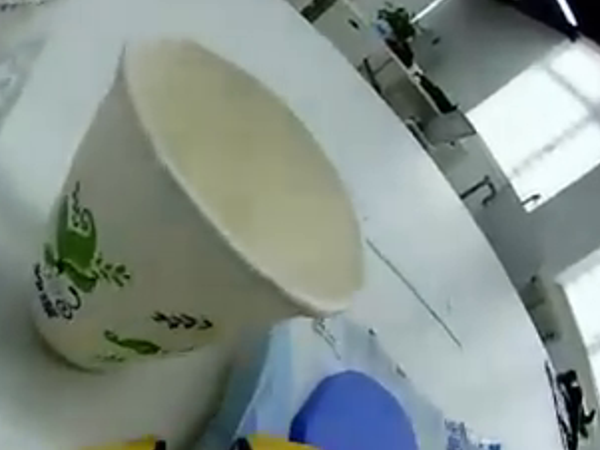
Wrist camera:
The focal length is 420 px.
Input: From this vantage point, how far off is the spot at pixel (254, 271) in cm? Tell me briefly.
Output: From the lens, the spot at pixel (254, 271) is about 6.7 centimeters away.
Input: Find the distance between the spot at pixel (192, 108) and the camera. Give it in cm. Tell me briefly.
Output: Seen from the camera, the spot at pixel (192, 108) lies at a depth of 10.0 centimeters.
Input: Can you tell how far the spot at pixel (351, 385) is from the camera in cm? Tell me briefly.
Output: The camera sees the spot at pixel (351, 385) at a depth of 19.3 centimeters.
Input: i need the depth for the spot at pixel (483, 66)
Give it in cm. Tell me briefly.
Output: In this image, the depth of the spot at pixel (483, 66) is roughly 428.7 centimeters.
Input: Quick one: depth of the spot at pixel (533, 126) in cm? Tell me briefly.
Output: In this image, the depth of the spot at pixel (533, 126) is roughly 337.9 centimeters.
